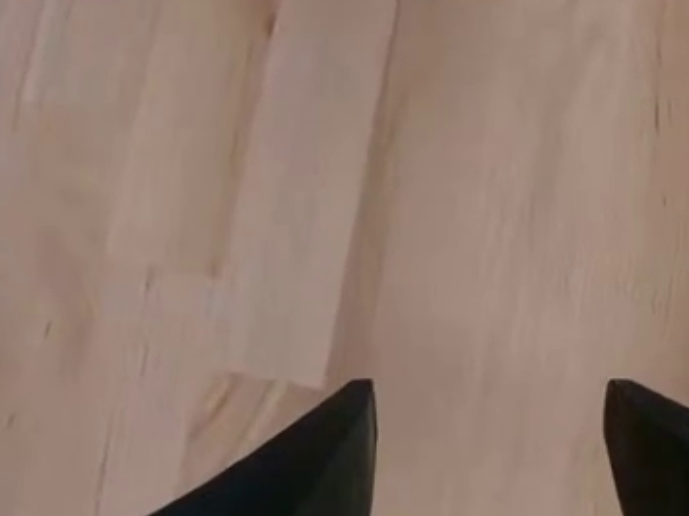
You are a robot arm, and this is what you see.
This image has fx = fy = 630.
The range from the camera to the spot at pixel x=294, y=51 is 25.8cm.
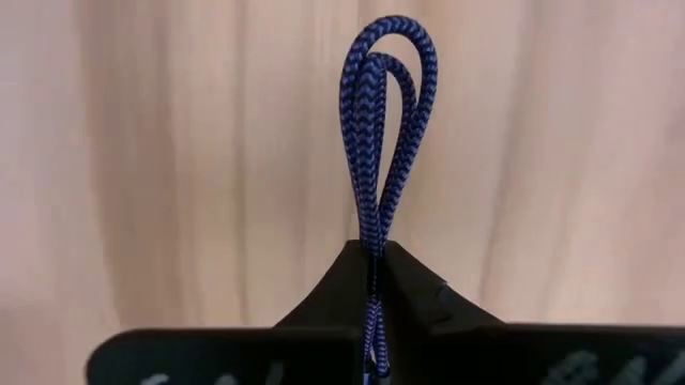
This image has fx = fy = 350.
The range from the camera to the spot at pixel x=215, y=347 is 3.4cm.
